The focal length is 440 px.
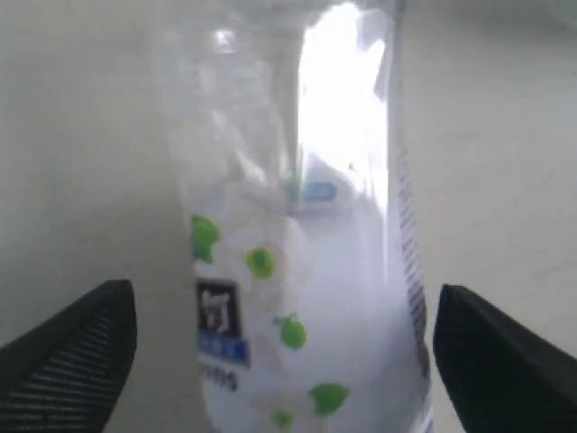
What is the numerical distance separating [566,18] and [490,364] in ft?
0.42

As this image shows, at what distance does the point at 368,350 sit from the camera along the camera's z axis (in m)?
0.10

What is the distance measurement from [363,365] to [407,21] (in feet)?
0.37

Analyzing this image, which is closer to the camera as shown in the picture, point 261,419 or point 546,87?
point 261,419

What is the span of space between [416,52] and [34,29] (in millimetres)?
124

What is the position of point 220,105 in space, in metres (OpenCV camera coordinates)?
(-0.022, -0.030, 0.149)

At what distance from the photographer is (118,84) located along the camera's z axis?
0.15m

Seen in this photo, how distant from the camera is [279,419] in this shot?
0.326ft

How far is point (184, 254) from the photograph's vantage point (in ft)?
0.51

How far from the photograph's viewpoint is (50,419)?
0.08m

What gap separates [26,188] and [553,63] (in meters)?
0.18

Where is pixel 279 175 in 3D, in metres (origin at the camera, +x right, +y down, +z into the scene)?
(-0.002, -0.005, 0.097)

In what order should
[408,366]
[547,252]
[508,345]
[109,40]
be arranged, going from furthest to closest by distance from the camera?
[547,252] > [109,40] > [408,366] > [508,345]

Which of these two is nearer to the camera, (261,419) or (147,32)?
(261,419)

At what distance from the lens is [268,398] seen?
0.325 feet

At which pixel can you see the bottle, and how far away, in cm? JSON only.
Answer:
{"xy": [297, 271], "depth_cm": 9.5}

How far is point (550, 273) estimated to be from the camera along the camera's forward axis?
0.548 ft

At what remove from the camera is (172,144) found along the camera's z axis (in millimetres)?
150
